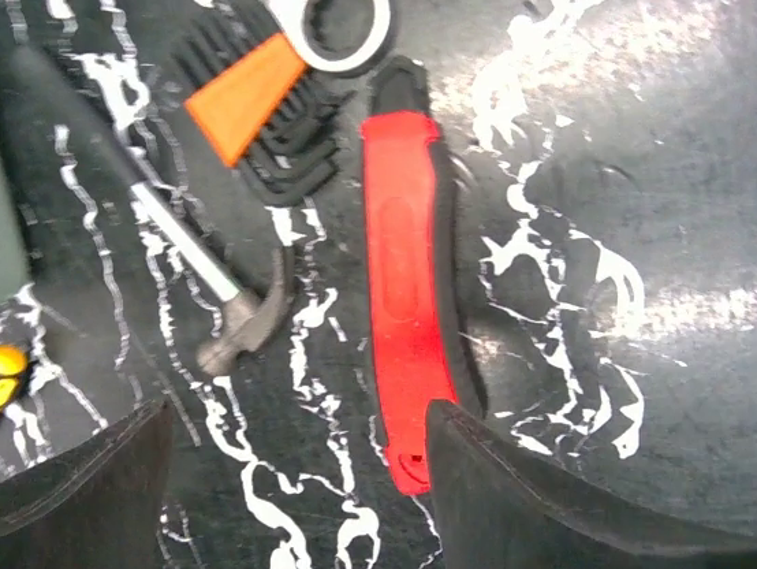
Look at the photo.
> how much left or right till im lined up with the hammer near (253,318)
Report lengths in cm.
left by 1.8 cm
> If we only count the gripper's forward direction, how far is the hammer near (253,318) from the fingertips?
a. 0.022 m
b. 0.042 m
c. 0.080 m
c.
